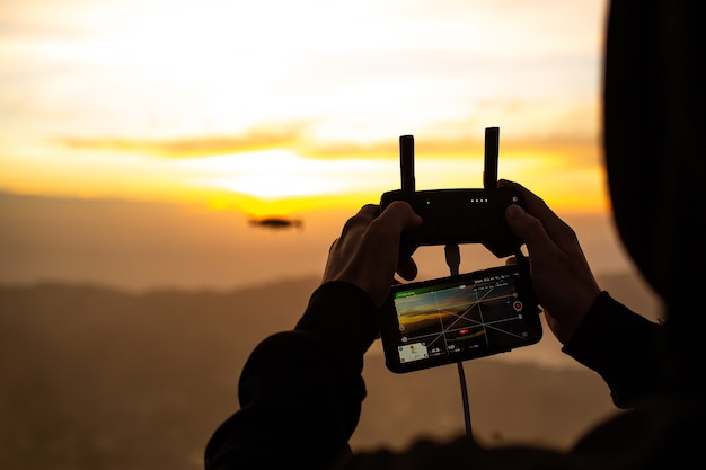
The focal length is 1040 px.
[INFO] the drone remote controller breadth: 14.0 cm
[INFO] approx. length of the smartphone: 15.0 cm
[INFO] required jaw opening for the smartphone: 8.0 cm
